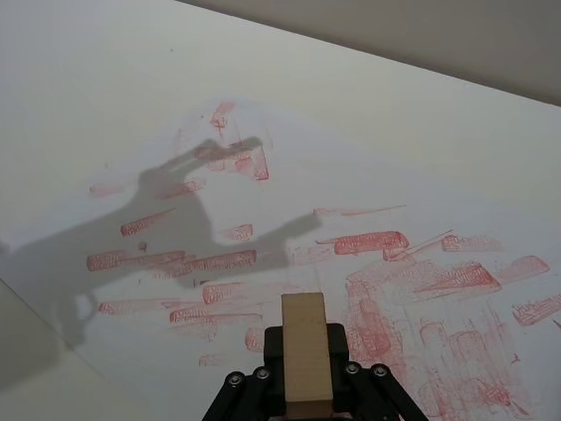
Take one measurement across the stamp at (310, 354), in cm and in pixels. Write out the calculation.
True size ≈ 1.7 cm
Edge pixels: (284, 356), (329, 354)
Size in pixels = √((329 - 284)² + (356 - 354)²) = 45 px
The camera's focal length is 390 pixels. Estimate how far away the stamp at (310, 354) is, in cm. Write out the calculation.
Distance = focal length · true size / size in pixels = 390 · 1.7 / 45 = 14.7 cm
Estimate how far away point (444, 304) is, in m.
0.230
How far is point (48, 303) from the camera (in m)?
0.263
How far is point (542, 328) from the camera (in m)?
0.218
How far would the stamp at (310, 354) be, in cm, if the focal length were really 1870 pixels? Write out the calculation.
Distance = focal length · true size / size in pixels = 1870 · 1.7 / 45 = 70.6 cm
